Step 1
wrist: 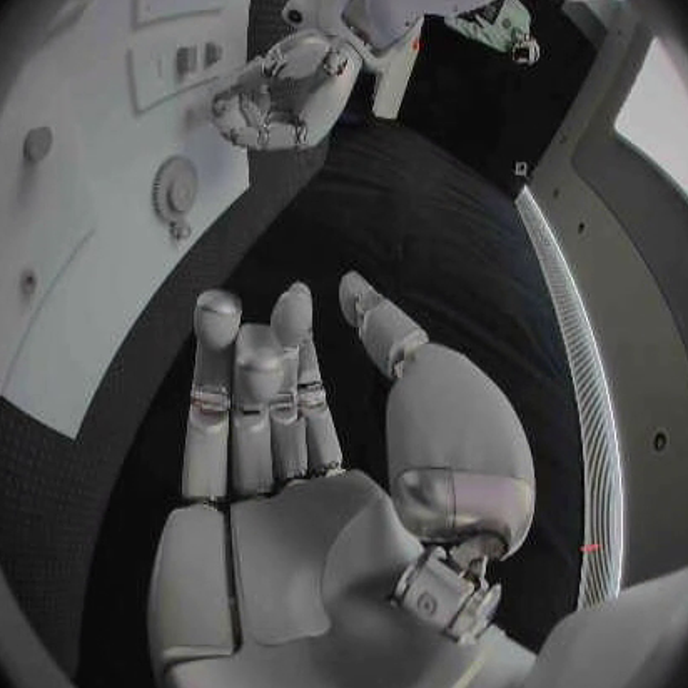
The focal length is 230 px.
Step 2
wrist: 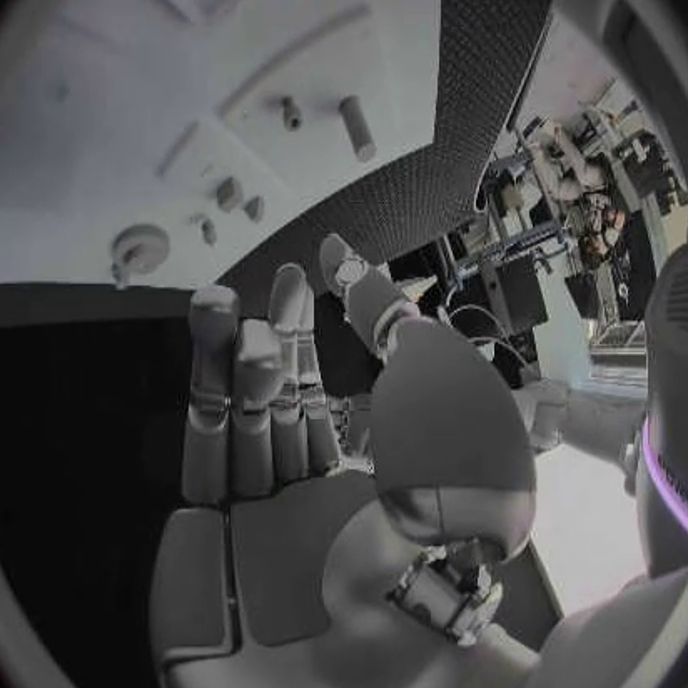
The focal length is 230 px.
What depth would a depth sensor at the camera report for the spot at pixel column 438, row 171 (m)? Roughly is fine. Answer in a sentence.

The range from the camera to the spot at pixel column 438, row 171 is 0.3 meters.

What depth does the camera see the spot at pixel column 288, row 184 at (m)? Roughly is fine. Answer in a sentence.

Seen from the camera, the spot at pixel column 288, row 184 lies at a depth of 0.2 meters.

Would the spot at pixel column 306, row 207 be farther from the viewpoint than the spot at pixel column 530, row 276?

no

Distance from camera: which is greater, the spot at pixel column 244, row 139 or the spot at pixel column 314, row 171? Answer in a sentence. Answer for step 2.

Depth comparison of the spot at pixel column 244, row 139 and the spot at pixel column 314, row 171: the farther is the spot at pixel column 314, row 171.

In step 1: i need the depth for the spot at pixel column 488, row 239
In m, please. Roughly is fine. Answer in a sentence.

The spot at pixel column 488, row 239 appears at a camera distance of 1.4 meters.

